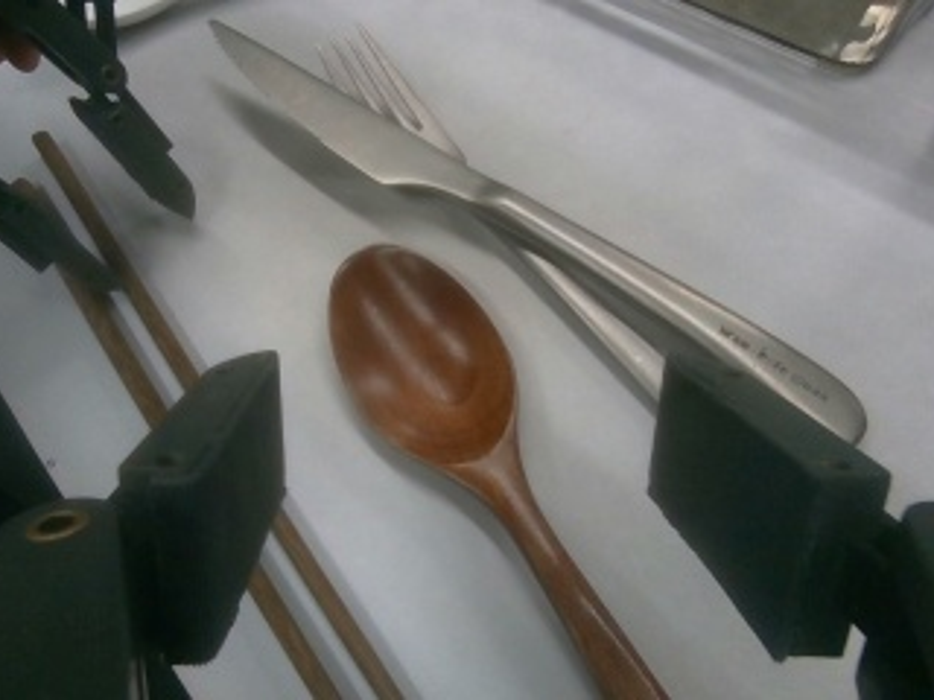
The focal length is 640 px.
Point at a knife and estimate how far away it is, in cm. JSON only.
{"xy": [687, 328], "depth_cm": 16.1}
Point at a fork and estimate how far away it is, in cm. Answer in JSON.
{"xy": [363, 71], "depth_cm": 23.2}
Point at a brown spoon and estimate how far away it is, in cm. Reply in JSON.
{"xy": [421, 357], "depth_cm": 16.1}
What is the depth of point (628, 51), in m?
0.215
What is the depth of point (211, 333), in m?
0.193
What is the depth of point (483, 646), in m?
0.144
